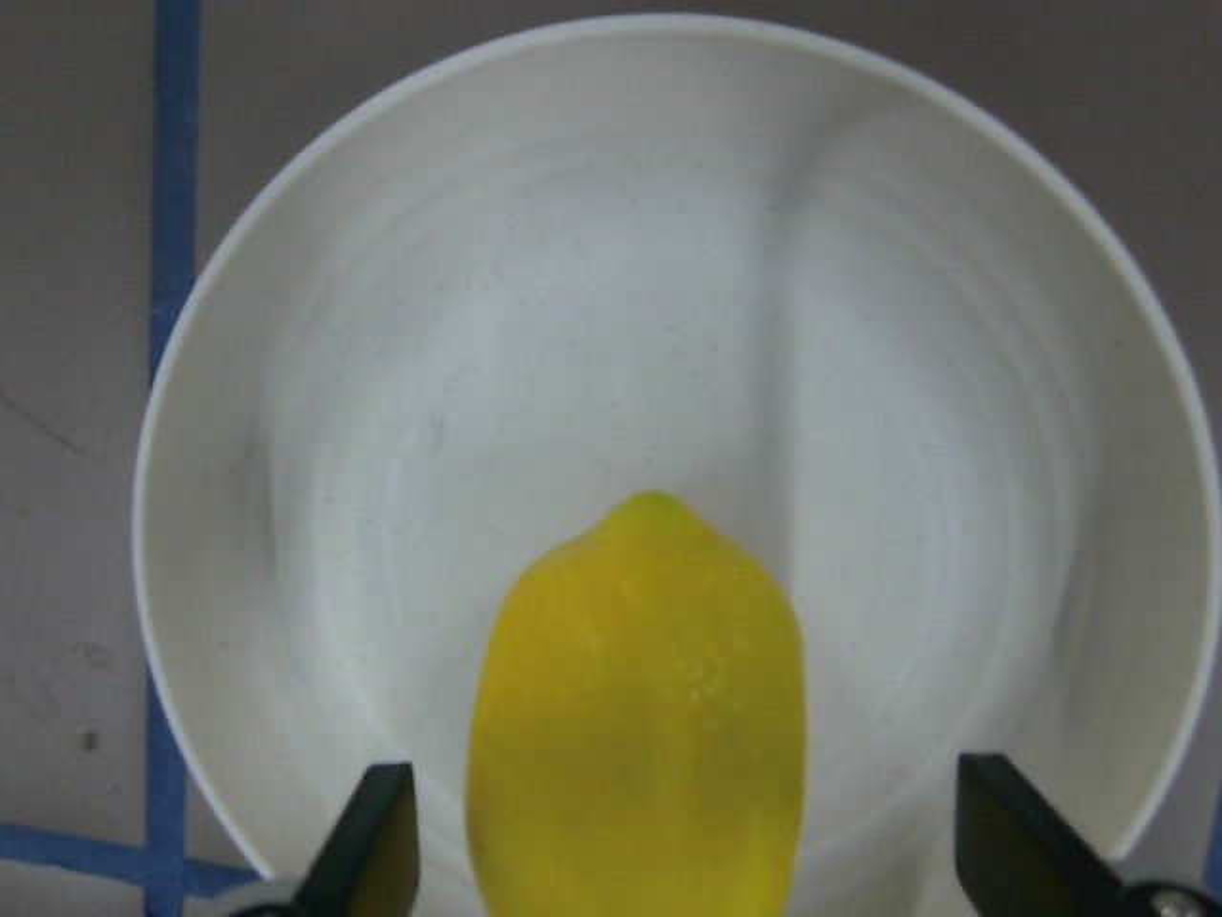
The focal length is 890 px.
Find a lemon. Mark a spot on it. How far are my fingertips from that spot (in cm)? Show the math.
Where the fingertips would meet: pixel (680, 778), depth ≈ 16.0 cm
Lemon: pixel (642, 705), depth ≈ 13.4 cm
Ahead = object depth - fingertip depth = 13.4 - 16.0 = -2.6 cm
Right of the fingertips ≈ -0.8 cm
Down from the fingertips ≈ -2.0 cm
Distance = √(ahead² + right² + down²) = √((-2.6)² + (-0.8)² + (-2.0)²) = 3.4 cm
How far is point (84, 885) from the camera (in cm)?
21.7
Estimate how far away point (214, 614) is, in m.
0.181
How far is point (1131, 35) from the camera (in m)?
0.163
